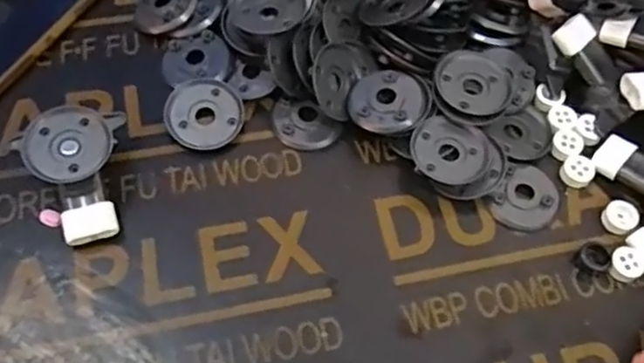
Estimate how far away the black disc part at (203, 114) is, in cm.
37.6
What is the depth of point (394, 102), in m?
0.37
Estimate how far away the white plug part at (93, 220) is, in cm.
33.6
